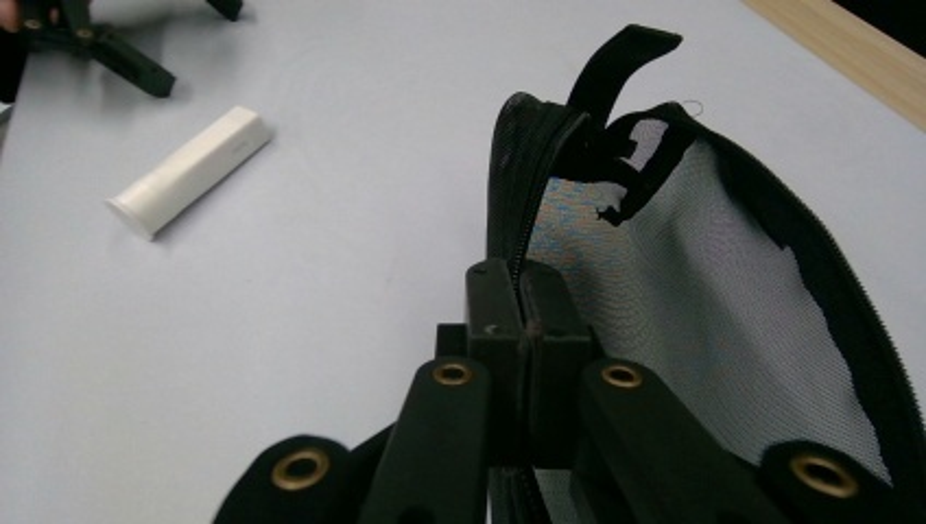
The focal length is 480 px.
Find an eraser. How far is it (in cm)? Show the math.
Position in the image: (191, 169)
Opposite edges: (125, 222), (256, 116)
Apparent size = √((256 − 125)² + (222 − 116)²) = 169 px
True size ≈ 8.8 cm
Depth = focal length × true size ÷ apparent size = 480 × 8.8 ÷ 169 = 25.0 cm
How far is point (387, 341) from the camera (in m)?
0.211
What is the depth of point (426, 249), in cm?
23.8
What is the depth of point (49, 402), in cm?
20.1
